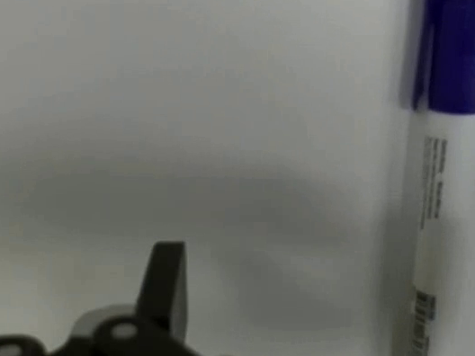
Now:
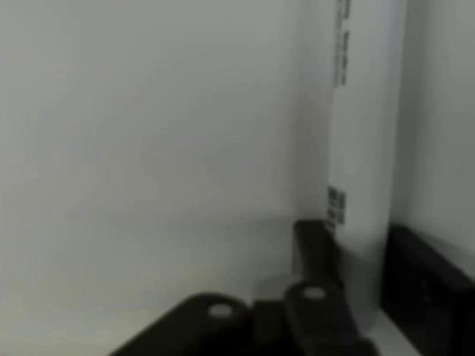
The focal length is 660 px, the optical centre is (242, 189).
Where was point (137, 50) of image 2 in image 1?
[24, 113]
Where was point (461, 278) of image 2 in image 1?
on the gripper
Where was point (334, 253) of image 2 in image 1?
on the gripper
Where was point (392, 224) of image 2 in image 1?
moved
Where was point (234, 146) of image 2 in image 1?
[108, 205]
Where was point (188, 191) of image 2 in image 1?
[60, 242]
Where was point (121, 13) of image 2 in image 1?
[13, 77]
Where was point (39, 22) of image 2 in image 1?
out of view
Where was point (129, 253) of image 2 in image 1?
out of view
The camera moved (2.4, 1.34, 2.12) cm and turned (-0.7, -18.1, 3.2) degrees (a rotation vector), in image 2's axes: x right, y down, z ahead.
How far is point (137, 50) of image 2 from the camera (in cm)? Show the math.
Same point in image 1: (24, 113)
Lens distortion: small
Corrected for the turn = (24, 113) rotated by (0.7, 18.1, -3.2) degrees = (236, 115)
Disparity in x = 236 - 137 = 99 px
Pixels from centre = 236 - 242 = -6 px
Depth = (focal length * move right - pixels from centre * move ahead) / disparity = (660 * 2.4 - (-6) * 2.12) / 99 = (1584 - (-12.72)) / 99 = 1596.72 / 99 = 16.1 cm
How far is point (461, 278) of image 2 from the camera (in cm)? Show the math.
Same point in image 1: it moves with the camera, so can't triangulate
Depth by eye ≈ 13.3 cm
